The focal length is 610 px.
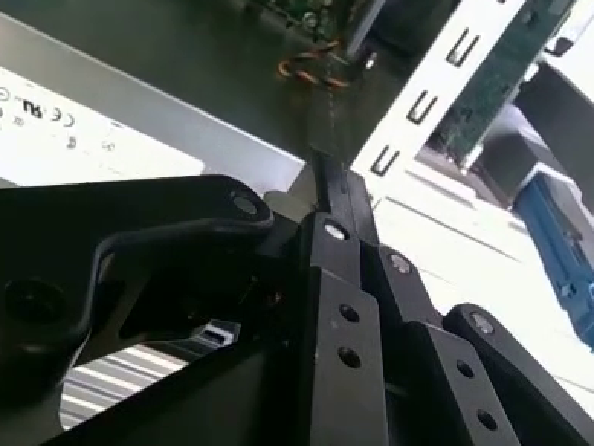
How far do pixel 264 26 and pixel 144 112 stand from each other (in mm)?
145

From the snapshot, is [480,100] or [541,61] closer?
[480,100]

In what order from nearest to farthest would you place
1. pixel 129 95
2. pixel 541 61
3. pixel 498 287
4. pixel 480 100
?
pixel 129 95
pixel 480 100
pixel 541 61
pixel 498 287

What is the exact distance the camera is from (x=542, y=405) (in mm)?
98

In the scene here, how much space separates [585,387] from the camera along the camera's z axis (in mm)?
504

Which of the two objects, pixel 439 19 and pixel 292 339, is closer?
pixel 292 339

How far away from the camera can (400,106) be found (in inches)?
7.52

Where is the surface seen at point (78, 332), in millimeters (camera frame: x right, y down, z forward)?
(-25, 13, 70)

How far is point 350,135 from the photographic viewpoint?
0.237 metres

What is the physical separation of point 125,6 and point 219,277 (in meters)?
0.183

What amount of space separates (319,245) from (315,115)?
15.7 cm

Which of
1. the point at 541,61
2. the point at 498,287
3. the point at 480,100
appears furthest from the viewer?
the point at 498,287

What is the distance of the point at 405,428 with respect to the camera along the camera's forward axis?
3.37 inches

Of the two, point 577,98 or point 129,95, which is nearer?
point 129,95

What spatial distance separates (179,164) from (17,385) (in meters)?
0.160

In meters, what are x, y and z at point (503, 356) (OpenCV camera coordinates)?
(0.036, 0.023, 0.106)

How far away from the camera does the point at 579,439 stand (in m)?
0.092

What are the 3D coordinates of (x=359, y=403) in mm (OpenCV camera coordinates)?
(8, 22, 75)

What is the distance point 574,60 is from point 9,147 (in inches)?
11.89

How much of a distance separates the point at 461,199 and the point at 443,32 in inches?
4.34

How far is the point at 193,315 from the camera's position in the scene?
108mm

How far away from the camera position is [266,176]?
0.223 metres

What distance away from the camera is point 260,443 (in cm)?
7.2
